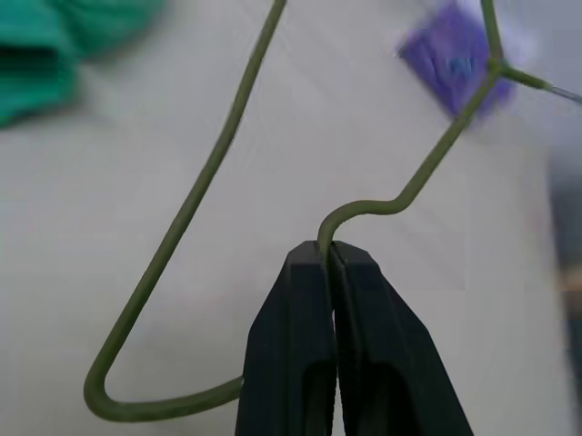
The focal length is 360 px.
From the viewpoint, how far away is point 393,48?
0.407m

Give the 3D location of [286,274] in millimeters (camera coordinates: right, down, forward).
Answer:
(0, 12, 77)

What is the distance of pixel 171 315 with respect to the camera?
0.398 ft

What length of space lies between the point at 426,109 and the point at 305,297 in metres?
0.373

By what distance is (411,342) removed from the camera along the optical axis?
6.4 centimetres

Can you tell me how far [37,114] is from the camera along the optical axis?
0.142 metres

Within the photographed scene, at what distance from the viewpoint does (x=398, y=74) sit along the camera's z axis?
38.5cm

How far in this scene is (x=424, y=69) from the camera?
1.291 ft

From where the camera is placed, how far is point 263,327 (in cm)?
6.7

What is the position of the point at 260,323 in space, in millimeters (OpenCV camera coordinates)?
(-5, 20, 67)

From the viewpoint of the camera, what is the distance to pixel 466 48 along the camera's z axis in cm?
37.2

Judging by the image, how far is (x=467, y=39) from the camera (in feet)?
1.216

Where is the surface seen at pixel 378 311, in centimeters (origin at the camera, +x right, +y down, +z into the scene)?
(1.7, 1.8, 6.8)
